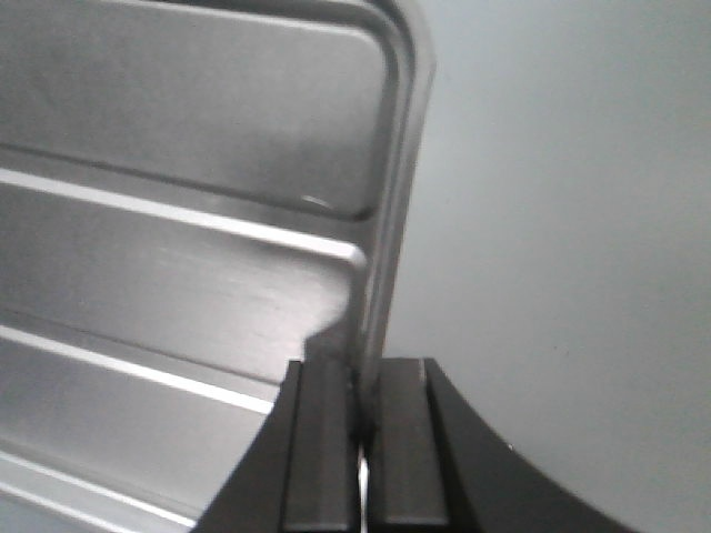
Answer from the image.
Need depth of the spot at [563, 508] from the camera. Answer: 6.5 centimeters.
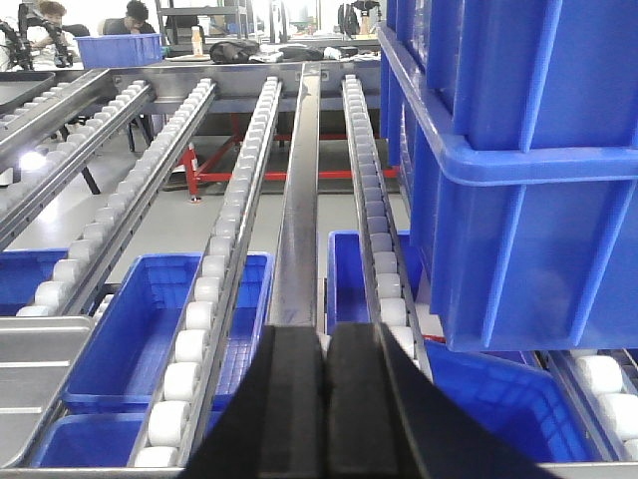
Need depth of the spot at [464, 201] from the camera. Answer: 32.3 centimeters.
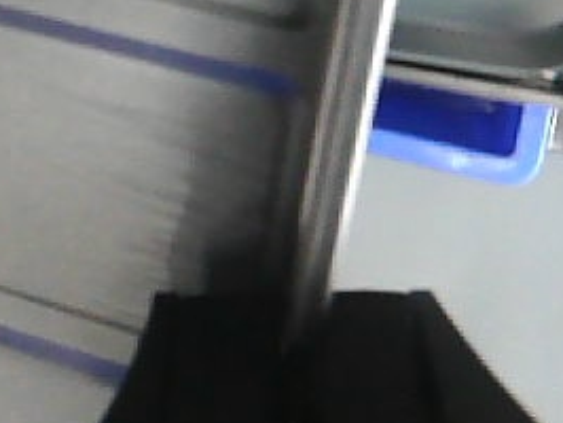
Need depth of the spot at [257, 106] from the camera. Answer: 12.0 centimeters.
